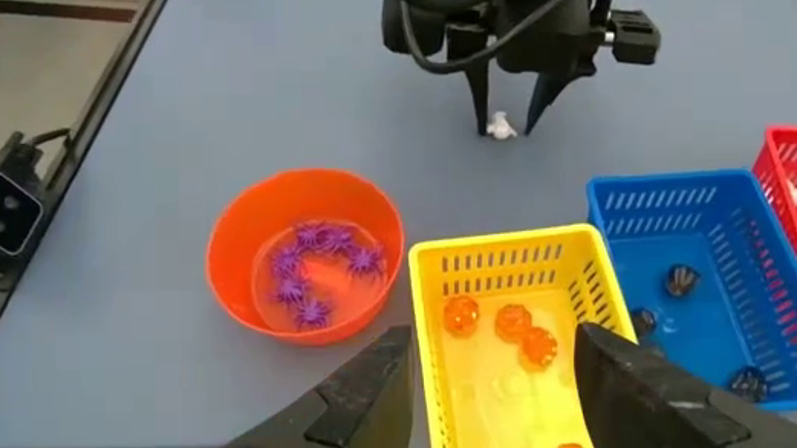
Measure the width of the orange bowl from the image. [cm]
Just about 11.6cm.
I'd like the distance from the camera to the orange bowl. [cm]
34.0cm from the camera.
